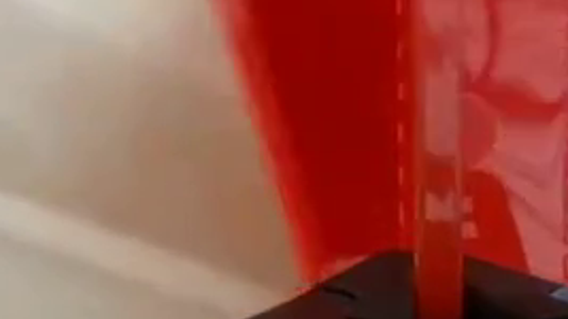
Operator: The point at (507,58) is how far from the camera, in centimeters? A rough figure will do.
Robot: Approx. 15 cm.
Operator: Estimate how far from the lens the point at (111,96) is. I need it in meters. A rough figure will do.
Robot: Approx. 0.20 m.
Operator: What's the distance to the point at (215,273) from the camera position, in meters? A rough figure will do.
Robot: Approx. 0.21 m.
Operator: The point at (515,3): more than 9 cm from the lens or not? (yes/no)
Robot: Yes.
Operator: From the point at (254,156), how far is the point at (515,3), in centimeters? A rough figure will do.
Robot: Approx. 9 cm.
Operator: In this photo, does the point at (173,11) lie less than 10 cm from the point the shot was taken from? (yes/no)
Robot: No.
